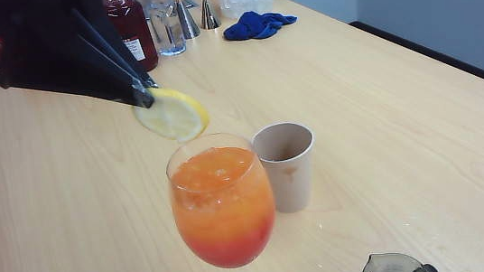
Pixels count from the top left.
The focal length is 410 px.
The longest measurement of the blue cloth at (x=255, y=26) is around 6.1 inches.
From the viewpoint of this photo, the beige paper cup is 20.4 inches away.
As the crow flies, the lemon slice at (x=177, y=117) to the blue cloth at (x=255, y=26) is 28.9 inches.
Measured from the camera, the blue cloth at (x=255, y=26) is 38.1 inches away.
